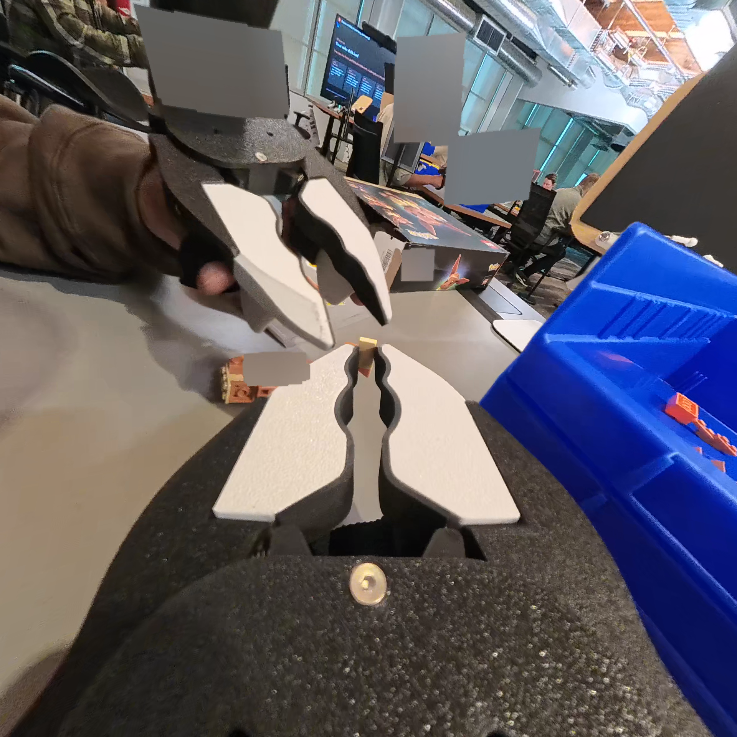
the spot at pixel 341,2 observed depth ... 4.895 m
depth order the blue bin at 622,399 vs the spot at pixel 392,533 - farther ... the spot at pixel 392,533
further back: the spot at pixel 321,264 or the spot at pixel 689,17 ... the spot at pixel 689,17
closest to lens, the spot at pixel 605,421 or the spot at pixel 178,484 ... the spot at pixel 178,484
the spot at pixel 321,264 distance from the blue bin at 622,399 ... 0.170 m
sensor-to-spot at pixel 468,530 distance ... 0.062 m
